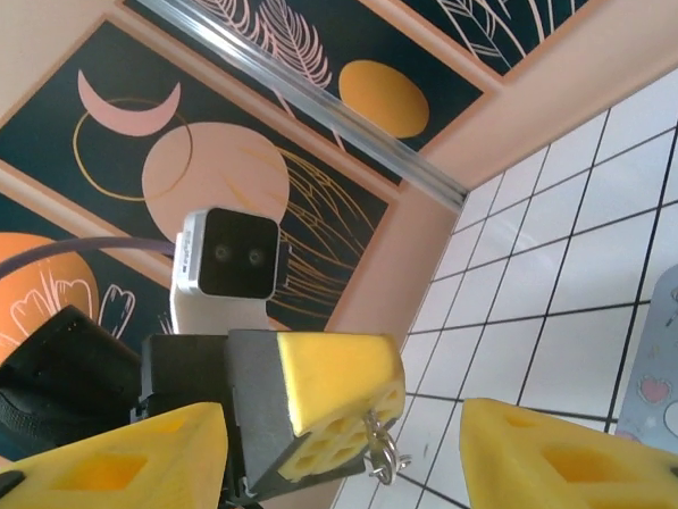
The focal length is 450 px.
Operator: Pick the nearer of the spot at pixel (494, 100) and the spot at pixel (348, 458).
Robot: the spot at pixel (348, 458)
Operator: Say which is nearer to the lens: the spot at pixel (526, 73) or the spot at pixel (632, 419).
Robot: the spot at pixel (632, 419)
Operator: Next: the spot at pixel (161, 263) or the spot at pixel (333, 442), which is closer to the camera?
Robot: the spot at pixel (333, 442)
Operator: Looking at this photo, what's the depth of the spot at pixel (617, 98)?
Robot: around 56.9 cm
